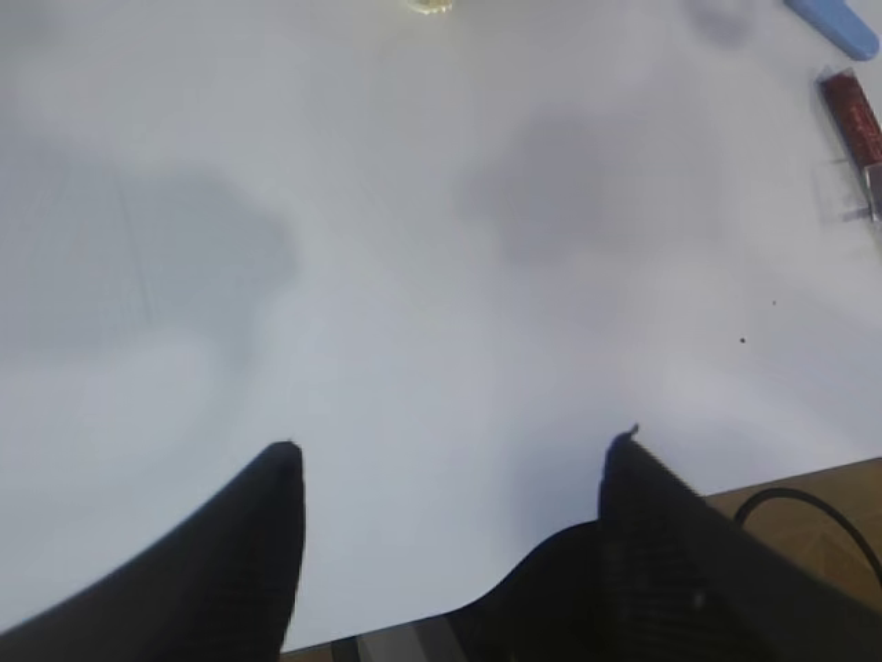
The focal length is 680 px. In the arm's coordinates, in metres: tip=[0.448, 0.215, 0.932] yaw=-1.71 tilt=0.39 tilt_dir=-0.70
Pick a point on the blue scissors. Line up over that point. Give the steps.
Blue scissors: pixel (841, 28)
Going straight down, the gripper lands at: (360, 366)
Gap right in the image ≈ 0.229 m
Gap up in the image ≈ 0.159 m
Image right, in the arm's axes = (cos(yaw), sin(yaw)) = (cos(-1.71), sin(-1.71)) = (-0.139, -0.990)
Image up, in the arm's axes = (-sin(yaw), cos(yaw)) = (0.990, -0.139)
Move = gap right × image right + gap up × image up = 0.229 × (-0.139, -0.990) + 0.159 × (0.990, -0.139) = (0.126, -0.249) m
Goal = tip + move = (0.448, 0.215) + (0.126, -0.249) = (0.574, -0.034) m
Length of the move = √(0.126² + (-0.249)²) = 0.279 m
Already lined up (within 0.02 m)? 0.279 ≥ 0.02, so no
